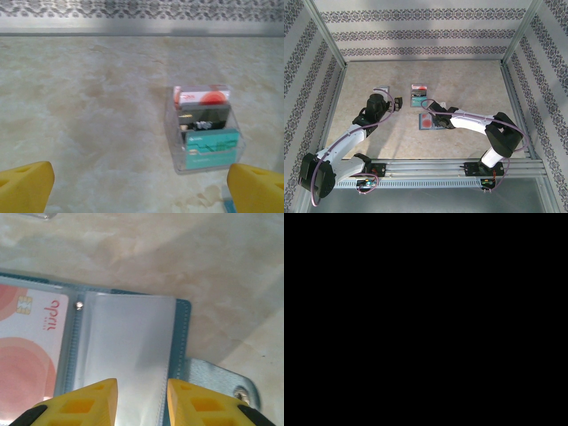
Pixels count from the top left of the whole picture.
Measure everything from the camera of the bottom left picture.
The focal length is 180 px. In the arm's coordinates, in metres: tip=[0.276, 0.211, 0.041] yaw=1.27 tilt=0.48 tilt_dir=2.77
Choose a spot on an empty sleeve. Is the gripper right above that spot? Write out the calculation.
Empty sleeve: pixel (128, 342)
Going straight down, the gripper lands at: (141, 374)
Offset right in the image ≈ -0.009 m
Offset up in the image ≈ 0.021 m
Image right, in the arm's axes = (cos(yaw), sin(yaw)) = (cos(1.27), sin(1.27)) = (0.296, 0.955)
Image up, in the arm's axes = (-sin(yaw), cos(yaw)) = (-0.955, 0.296)
Move = offset right × image right + offset up × image up = -0.009 × (0.296, 0.955) + 0.021 × (-0.955, 0.296) = (-0.023, -0.002) m
Goal = tip + move = (0.276, 0.211) + (-0.023, -0.002) = (0.253, 0.209) m
Length of the move = √((-0.023)² + (-0.002)²) = 0.023 m
Lined up (within 0.02 m)? 0.023 ≥ 0.02, so no
